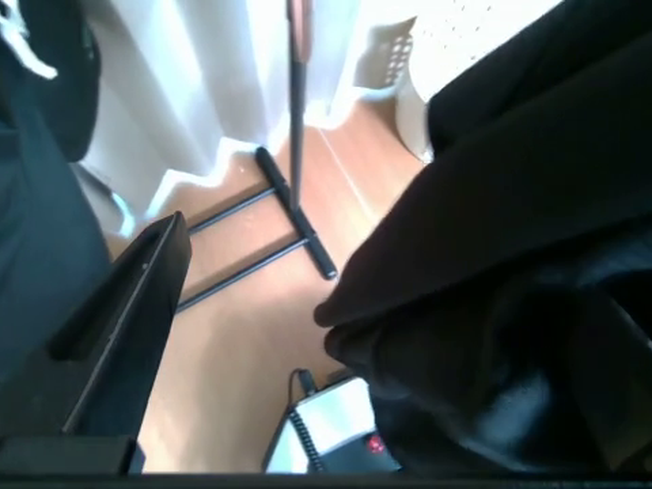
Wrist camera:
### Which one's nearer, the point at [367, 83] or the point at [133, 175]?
The point at [133, 175] is the nearer one.

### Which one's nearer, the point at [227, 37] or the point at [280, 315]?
The point at [227, 37] is the nearer one.

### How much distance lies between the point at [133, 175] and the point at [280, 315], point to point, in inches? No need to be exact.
Looks like 19 inches.

